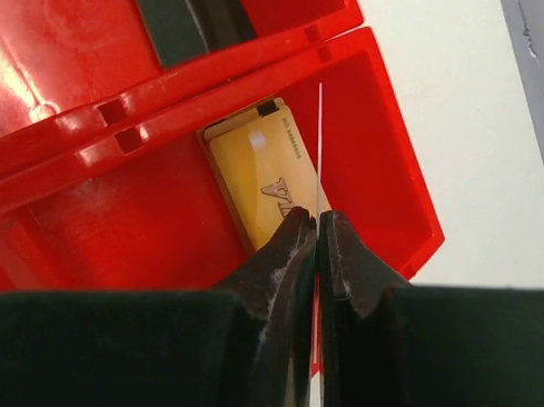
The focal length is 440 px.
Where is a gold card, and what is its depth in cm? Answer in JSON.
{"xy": [255, 172], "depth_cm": 23.6}
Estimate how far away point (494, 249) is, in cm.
40.3
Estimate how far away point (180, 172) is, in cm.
22.4
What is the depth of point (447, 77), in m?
0.373
